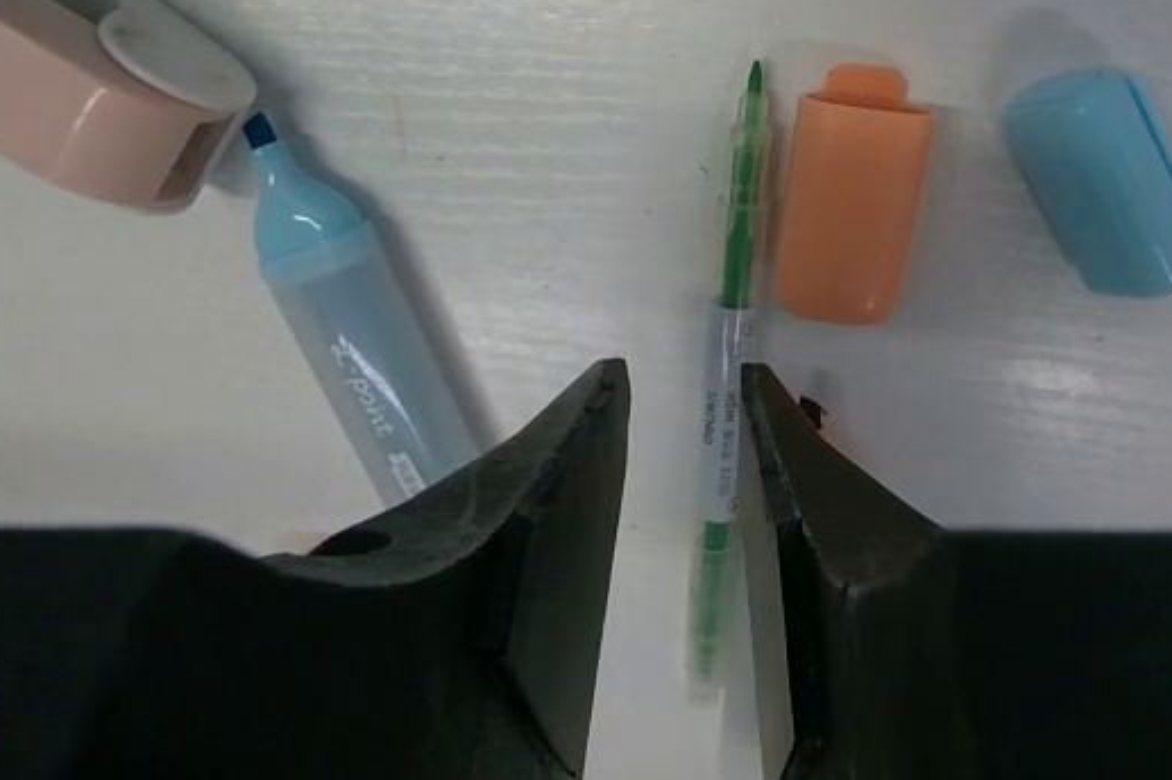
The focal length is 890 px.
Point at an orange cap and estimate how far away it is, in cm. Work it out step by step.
Pixel: (862, 143)
Edges: (830, 320), (876, 65)
Apparent size = √((876 - 830)² + (320 - 65)²) = 259 px
True size ≈ 4.6 cm
Distance from the camera = focal length × true size / apparent size = 890 × 4.6 / 259 = 15.8 cm
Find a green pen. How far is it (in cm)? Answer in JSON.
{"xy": [731, 329], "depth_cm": 17.7}
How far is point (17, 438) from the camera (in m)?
0.20
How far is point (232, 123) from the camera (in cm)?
15.9
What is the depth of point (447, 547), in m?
0.07
